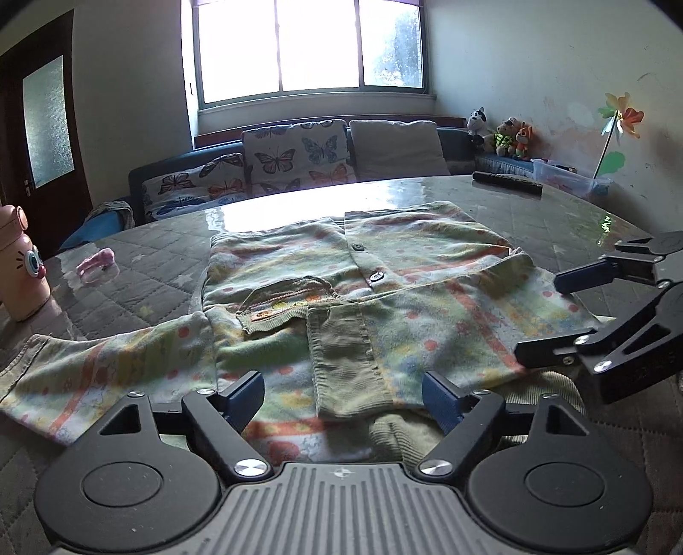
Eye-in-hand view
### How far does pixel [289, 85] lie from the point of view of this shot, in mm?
2217 mm.

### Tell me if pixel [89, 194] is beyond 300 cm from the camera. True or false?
False.

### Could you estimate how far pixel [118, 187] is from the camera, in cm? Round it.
155 cm.

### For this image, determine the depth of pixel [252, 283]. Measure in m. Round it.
0.29 m.

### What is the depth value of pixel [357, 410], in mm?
151 mm.

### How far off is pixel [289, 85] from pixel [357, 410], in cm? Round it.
283 cm.

